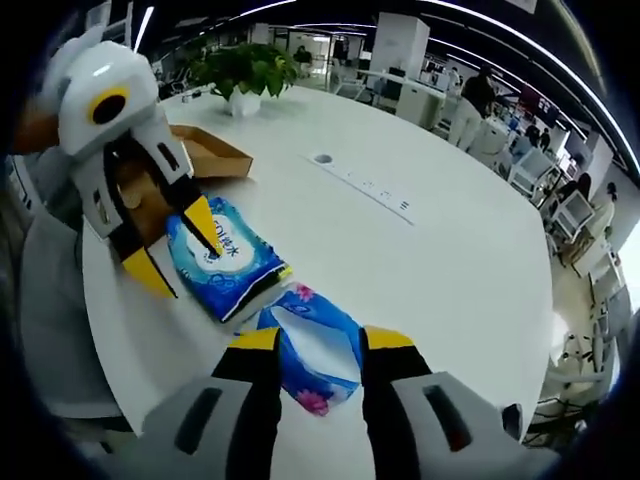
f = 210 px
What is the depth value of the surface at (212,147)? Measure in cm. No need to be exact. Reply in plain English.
Somewhere near 44 cm.

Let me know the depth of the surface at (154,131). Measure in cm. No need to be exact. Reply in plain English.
About 11 cm.

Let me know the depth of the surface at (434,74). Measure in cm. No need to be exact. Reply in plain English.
The surface at (434,74) sits about 341 cm away.

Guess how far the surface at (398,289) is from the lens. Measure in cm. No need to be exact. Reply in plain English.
Roughly 28 cm.

